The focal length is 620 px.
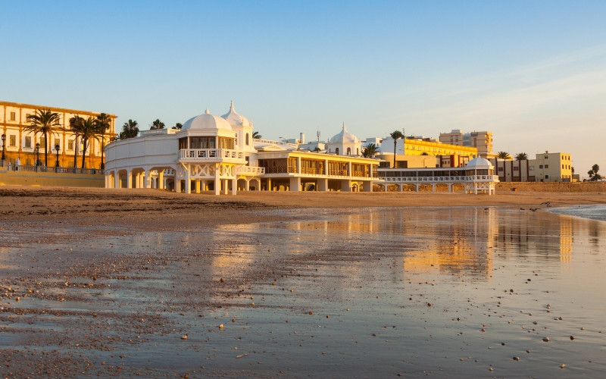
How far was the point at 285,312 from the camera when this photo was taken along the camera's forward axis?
8648 millimetres

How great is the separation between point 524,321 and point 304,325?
9.64ft

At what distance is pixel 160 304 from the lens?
9055 millimetres

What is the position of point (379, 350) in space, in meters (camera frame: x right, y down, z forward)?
(0.83, 1.75, 6.79)

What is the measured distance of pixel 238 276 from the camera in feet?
39.3

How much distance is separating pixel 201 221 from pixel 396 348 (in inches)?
945

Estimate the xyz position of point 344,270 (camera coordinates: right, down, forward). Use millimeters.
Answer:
(864, 1704, 13070)

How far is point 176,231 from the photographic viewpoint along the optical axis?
2341cm

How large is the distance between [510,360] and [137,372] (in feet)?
12.3

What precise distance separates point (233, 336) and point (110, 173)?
67.4 metres

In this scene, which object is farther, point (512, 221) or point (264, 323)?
point (512, 221)

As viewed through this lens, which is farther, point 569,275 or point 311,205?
point 311,205

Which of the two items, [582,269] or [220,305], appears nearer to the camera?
[220,305]

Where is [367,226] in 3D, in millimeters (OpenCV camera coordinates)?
(3025, 1736, 29531)

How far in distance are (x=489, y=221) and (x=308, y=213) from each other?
1291 cm

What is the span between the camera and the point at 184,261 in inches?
554

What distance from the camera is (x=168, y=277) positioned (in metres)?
11.7

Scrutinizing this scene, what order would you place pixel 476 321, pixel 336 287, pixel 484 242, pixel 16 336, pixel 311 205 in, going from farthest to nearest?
pixel 311 205 > pixel 484 242 > pixel 336 287 > pixel 476 321 > pixel 16 336

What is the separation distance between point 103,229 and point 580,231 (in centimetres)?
1951

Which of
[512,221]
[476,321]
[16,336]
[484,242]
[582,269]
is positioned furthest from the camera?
[512,221]

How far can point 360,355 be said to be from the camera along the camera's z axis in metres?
6.61

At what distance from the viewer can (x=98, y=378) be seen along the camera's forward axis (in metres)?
5.71

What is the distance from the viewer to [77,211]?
33781 mm
